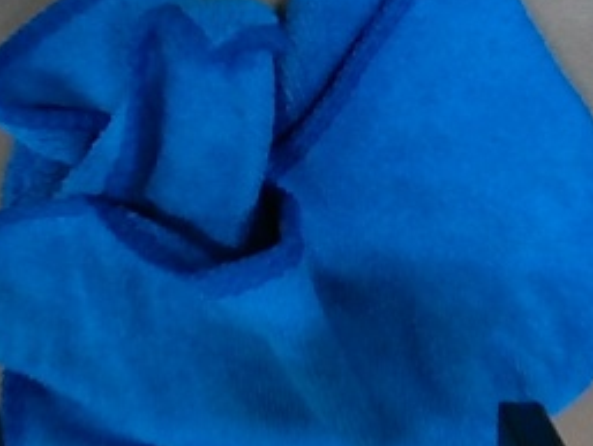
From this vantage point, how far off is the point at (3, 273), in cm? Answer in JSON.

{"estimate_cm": 20.5}

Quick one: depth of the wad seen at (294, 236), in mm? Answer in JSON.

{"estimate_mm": 173}

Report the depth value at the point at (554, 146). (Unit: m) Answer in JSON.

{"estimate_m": 0.208}

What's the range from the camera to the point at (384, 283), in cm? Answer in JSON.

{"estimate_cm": 20.8}

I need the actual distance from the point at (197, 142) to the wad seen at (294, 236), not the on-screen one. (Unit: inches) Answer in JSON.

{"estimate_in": 1.2}

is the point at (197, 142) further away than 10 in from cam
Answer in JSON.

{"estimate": false}

